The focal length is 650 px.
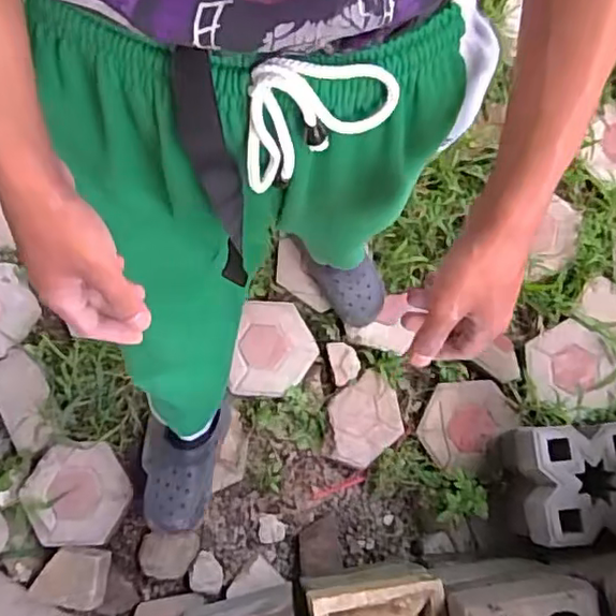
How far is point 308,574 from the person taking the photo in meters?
1.228

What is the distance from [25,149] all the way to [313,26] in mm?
198

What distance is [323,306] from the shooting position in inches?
53.89

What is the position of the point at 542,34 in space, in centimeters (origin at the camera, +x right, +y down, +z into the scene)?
(13.5, -15.7, 37.3)

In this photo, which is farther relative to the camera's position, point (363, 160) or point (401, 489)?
point (401, 489)

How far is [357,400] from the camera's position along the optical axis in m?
1.319

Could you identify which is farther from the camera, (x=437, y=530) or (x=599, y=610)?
(x=437, y=530)

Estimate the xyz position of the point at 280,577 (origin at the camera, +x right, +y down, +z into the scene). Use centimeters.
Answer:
(-5.2, 51.3, 122.7)

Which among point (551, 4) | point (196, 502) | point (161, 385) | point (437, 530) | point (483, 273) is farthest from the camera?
point (437, 530)

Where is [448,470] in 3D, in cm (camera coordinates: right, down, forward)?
(27.5, 31.9, 126.6)

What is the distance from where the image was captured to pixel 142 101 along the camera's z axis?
401mm

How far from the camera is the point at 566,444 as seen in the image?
112.9 centimetres

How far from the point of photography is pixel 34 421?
129.8cm

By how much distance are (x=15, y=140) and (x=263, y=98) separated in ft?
0.483

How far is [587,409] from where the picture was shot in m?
1.287

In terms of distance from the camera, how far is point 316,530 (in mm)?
1268

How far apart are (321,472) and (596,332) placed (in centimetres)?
63.0

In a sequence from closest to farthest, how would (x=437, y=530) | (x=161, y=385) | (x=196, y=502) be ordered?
(x=161, y=385), (x=196, y=502), (x=437, y=530)

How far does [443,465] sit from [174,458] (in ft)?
1.715

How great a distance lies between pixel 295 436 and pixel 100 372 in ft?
1.353

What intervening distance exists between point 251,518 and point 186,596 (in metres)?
0.182

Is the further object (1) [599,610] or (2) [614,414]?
(2) [614,414]

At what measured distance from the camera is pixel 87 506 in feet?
4.079
